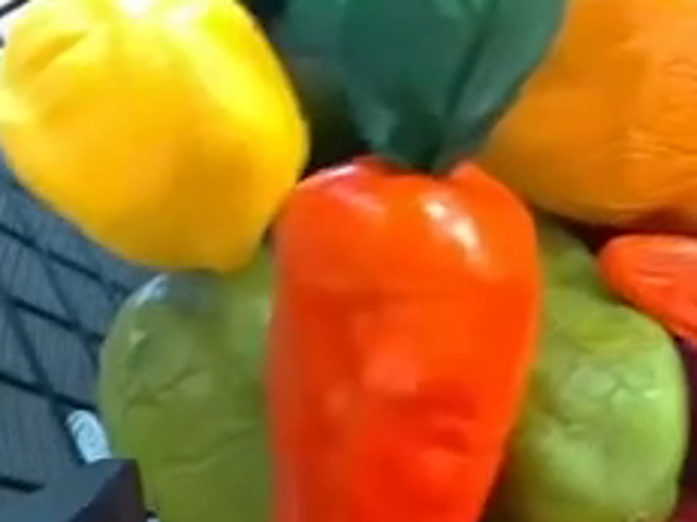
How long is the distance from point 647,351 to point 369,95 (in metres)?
0.07

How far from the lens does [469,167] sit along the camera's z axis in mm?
142

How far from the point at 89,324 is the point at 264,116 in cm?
16.5

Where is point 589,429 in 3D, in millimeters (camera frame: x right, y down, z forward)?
(38, 26, 148)

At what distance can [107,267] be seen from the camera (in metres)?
0.33

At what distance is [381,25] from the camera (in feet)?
0.39

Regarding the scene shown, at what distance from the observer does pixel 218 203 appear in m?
0.17

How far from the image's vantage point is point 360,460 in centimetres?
13.1

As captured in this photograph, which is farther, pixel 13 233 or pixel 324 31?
pixel 13 233

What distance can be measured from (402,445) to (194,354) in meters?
0.06

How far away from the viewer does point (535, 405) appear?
0.15 m

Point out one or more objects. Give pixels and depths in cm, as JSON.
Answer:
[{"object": "yellow pepper", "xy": [146, 101], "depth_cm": 16.9}]

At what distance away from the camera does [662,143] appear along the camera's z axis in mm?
165

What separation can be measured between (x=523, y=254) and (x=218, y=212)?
63mm

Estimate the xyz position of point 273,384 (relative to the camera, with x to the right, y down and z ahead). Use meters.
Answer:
(-0.010, 0.018, 0.141)

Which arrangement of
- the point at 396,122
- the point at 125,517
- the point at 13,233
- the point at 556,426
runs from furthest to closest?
1. the point at 13,233
2. the point at 556,426
3. the point at 396,122
4. the point at 125,517

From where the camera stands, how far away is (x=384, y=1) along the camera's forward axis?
0.379 feet

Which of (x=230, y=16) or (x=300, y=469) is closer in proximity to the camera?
(x=300, y=469)
